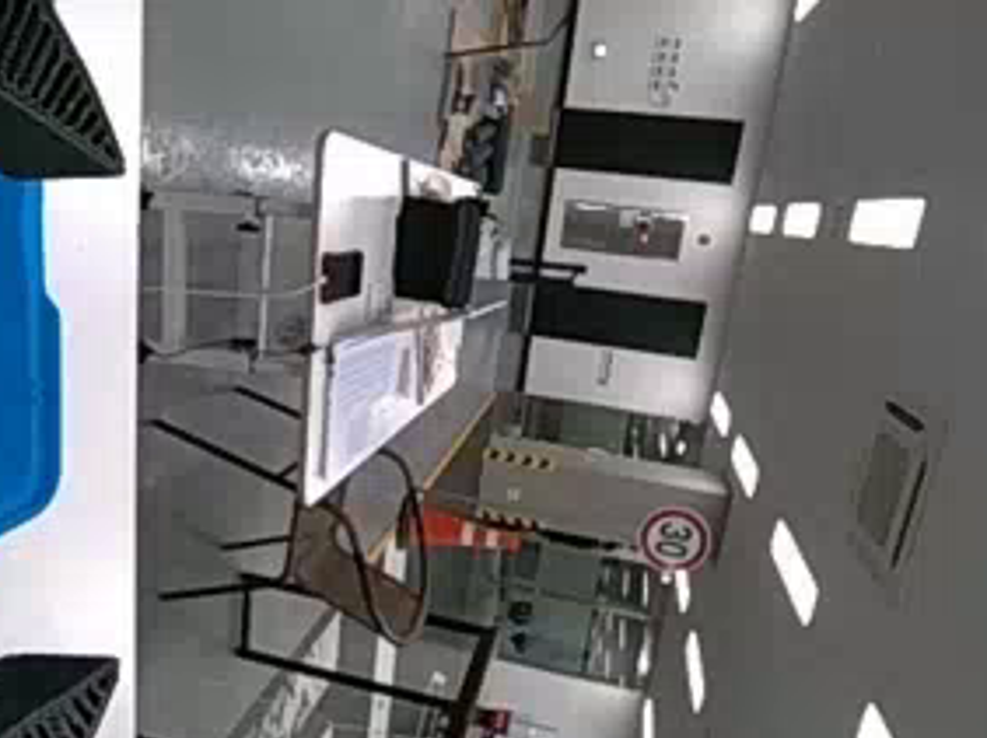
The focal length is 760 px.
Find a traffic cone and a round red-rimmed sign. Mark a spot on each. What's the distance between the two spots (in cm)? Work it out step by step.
Traffic cone: at (446, 529), depth ≈ 490.5 cm
Round red-rimmed sign: at (673, 540), depth ≈ 493.0 cm
Offset in the image plane ≈ 148.7 cm
Depth offset = 493.0 - 490.5 = 2.5 cm
Distance = √(offset in the image plane² + depth offset²) = √(148.7² + 2.5²) = 148.7 cm
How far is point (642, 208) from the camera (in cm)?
911.2
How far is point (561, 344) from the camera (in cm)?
985.1
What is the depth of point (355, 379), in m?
1.36
